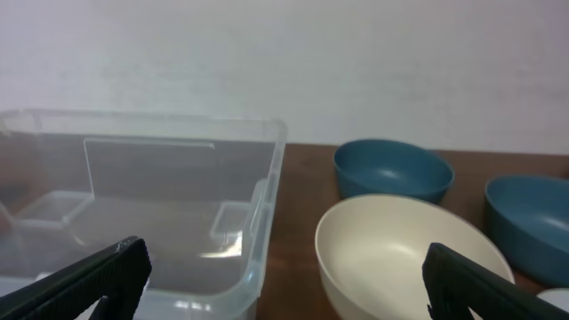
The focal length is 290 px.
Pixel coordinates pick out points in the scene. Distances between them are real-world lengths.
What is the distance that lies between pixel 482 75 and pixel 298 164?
377 millimetres

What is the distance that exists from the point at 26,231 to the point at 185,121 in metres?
0.249

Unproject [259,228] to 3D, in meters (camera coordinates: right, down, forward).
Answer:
(-0.014, 0.045, 0.184)

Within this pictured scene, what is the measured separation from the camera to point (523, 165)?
539 millimetres

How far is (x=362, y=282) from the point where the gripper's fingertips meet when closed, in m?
0.244

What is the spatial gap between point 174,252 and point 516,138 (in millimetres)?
660

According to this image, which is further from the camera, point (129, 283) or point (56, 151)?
point (56, 151)

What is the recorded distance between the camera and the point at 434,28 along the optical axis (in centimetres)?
49.8

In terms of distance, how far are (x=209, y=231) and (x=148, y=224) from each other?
84 mm

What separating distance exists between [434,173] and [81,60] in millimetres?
689

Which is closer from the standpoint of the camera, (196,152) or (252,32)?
(196,152)

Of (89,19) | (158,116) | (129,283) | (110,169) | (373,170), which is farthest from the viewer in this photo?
(89,19)

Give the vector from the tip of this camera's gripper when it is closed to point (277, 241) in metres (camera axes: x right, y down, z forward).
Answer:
(-0.005, 0.068, 0.263)

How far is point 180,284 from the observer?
0.970 ft

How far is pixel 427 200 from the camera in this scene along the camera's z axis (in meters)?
0.348

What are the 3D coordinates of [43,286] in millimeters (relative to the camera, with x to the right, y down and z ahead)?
(-51, 27, 61)

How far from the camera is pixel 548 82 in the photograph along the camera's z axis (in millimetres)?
523

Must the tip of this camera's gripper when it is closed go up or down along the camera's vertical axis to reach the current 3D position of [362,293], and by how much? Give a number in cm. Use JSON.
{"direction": "down", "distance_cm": 10.2}

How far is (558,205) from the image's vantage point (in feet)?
1.237

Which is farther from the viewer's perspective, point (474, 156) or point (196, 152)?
point (474, 156)

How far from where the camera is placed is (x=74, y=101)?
2.042 feet

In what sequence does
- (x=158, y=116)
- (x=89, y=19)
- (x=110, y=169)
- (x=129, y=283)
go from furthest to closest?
(x=89, y=19)
(x=110, y=169)
(x=158, y=116)
(x=129, y=283)

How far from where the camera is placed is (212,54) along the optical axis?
1.797 ft

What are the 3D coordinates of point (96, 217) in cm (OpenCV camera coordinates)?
(-25.4, 8.0, 39.2)

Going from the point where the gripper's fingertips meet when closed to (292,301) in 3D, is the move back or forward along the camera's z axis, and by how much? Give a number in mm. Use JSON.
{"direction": "forward", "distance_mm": 187}

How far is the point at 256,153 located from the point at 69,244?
0.254 m

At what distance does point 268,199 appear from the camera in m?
0.215
